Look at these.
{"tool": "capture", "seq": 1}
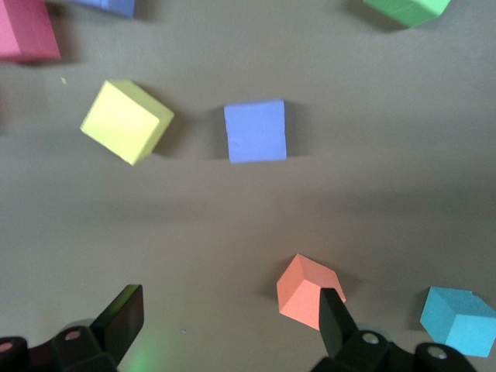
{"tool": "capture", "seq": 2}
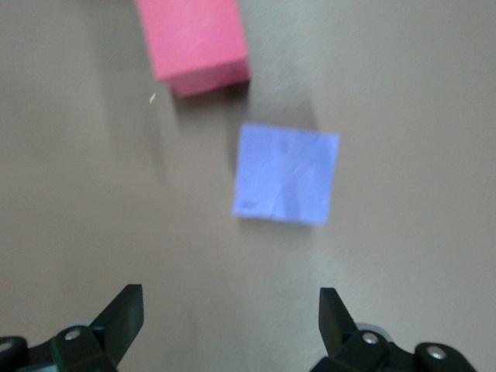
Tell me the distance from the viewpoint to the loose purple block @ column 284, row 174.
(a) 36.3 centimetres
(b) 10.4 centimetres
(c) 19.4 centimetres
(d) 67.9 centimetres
(c) 19.4 centimetres
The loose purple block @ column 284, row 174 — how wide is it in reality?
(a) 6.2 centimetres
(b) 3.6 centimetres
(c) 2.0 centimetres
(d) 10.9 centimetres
(a) 6.2 centimetres
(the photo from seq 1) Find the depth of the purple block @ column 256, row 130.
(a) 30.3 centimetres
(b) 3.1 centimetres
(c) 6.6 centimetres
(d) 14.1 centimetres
(a) 30.3 centimetres
